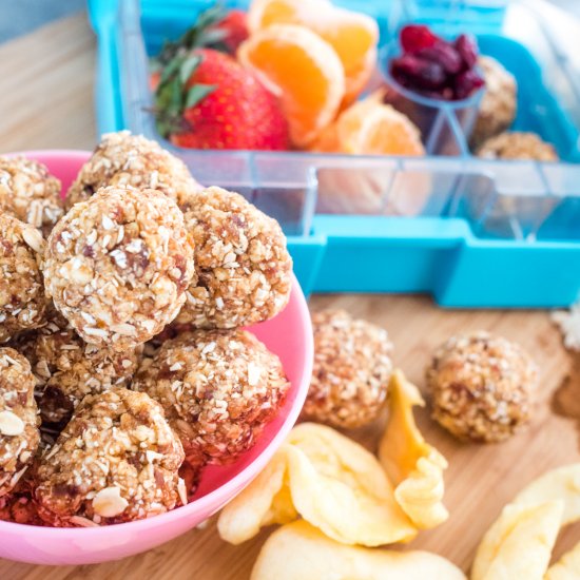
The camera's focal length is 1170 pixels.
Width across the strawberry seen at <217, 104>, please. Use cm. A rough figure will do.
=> 3 cm
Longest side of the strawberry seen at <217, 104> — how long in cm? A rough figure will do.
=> 4 cm
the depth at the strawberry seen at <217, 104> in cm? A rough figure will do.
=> 38 cm
